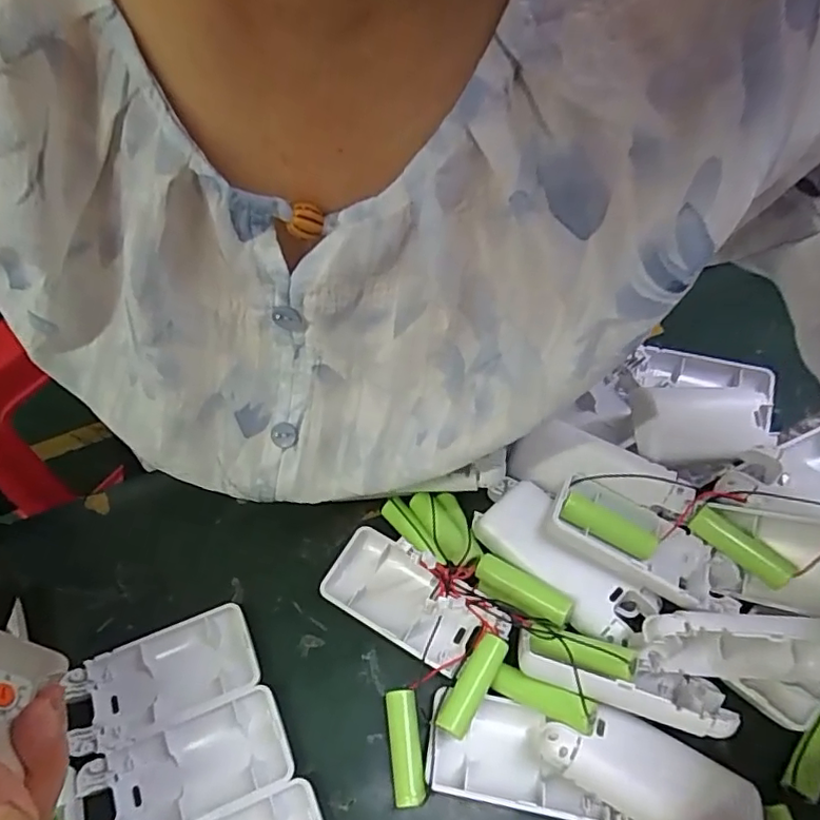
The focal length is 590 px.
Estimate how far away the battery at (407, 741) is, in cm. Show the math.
Endpoints: (400, 689), (411, 808)
Actual size ≈ 5.8 cm
Size in the image = √((411 − 400)² + (808 − 689)²) = 120 px
Depth = focal length × actual size / size in the image = 590 × 5.8 / 120 = 28.5 cm
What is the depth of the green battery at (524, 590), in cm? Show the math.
Endpoints: (475, 568), (570, 616)
Actual size ≈ 5.3 cm
Size in the image = √((570 − 475)² + (616 − 568)²) = 106 px
Depth = focal length × actual size / size in the image = 590 × 5.3 / 106 = 29.5 cm
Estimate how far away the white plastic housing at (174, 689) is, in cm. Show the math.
Endpoints: (70, 734), (256, 654)
Actual size ≈ 10.3 cm
Size in the image = √((256 − 70)² + (734 − 654)²) = 202 px
Depth = focal length × actual size / size in the image = 590 × 10.3 / 202 = 30.1 cm
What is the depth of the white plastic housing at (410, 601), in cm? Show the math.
Endpoints: (338, 555), (470, 640)
Actual size ≈ 8.5 cm
Size in the image = √((470 − 338)² + (640 − 555)²) = 157 px
Depth = focal length × actual size / size in the image = 590 × 8.5 / 157 = 31.9 cm
